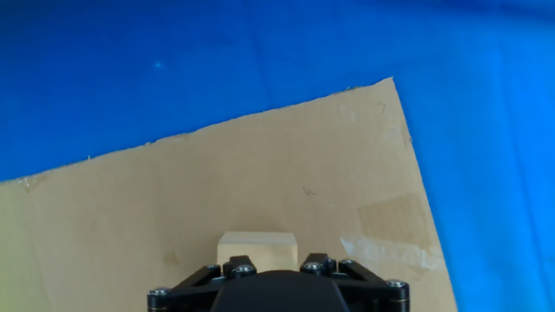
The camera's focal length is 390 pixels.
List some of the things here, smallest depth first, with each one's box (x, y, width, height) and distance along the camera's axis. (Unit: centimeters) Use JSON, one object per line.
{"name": "wooden block", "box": [218, 231, 80, 41], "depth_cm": 29.5}
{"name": "brown cardboard sheet", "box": [0, 79, 456, 233], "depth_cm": 36.0}

